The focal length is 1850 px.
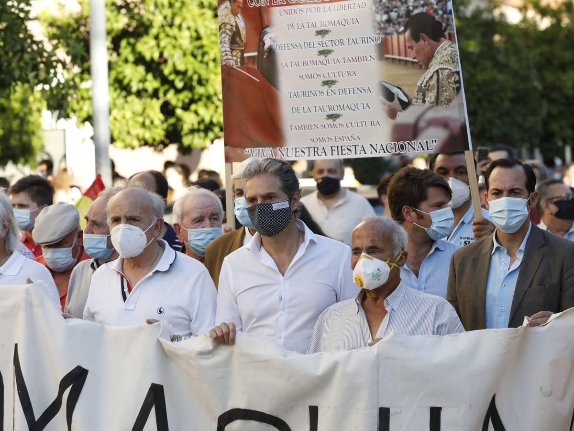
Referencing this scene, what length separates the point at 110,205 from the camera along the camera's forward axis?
9546mm

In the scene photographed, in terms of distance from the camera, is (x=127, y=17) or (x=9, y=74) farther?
(x=127, y=17)

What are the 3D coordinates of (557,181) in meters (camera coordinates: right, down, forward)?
(1.98, -0.25, 13.50)

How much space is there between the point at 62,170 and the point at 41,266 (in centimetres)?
1433

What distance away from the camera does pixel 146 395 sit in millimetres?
8161

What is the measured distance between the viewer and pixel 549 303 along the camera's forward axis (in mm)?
8694

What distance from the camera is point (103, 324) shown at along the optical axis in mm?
8530

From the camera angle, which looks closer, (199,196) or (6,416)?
(6,416)

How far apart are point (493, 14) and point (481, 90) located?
616cm

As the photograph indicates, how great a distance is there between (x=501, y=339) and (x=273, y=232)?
63.9 inches

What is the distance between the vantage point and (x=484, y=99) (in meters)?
49.6

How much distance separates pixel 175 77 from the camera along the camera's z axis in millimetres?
27122

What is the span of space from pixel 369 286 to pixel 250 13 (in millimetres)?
3928

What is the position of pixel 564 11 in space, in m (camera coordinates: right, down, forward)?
(9.28, -6.80, 61.90)

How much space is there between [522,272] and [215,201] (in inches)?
146

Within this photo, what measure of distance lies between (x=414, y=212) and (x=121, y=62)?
16.6 m

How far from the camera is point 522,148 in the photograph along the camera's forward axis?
55480 mm

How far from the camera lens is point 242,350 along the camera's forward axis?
7943 mm

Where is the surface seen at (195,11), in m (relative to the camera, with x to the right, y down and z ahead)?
(-1.29, -2.88, 26.21)

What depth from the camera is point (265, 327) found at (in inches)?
349

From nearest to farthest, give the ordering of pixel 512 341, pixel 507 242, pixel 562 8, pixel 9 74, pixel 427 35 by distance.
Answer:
pixel 512 341 < pixel 507 242 < pixel 427 35 < pixel 9 74 < pixel 562 8

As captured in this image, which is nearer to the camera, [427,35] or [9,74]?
[427,35]

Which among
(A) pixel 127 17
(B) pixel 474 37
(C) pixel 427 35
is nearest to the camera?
(C) pixel 427 35
